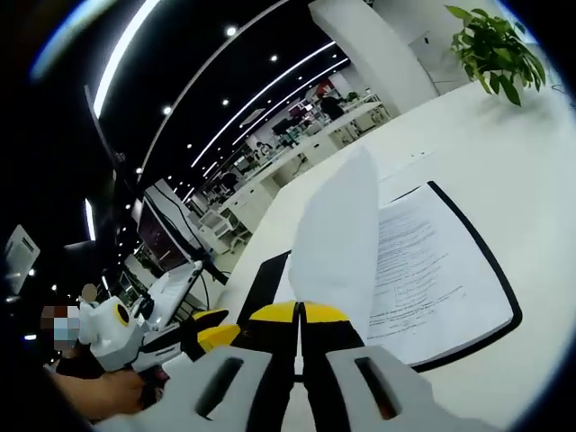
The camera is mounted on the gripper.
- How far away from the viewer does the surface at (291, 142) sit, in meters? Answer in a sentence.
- The camera sees the surface at (291, 142) at a depth of 5.563 m.
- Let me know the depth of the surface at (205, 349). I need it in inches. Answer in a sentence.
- The estimated depth of the surface at (205, 349) from the camera is 5.4 in.
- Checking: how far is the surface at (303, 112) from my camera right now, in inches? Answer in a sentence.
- From the viewpoint of this photo, the surface at (303, 112) is 176.2 in away.
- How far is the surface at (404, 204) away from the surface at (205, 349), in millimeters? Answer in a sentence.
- distance from the surface at (404, 204) to the surface at (205, 349) is roughly 370 mm
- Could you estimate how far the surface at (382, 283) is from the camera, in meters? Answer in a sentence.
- The surface at (382, 283) lies at roughly 0.225 m from the camera.
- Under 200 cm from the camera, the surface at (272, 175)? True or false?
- False.
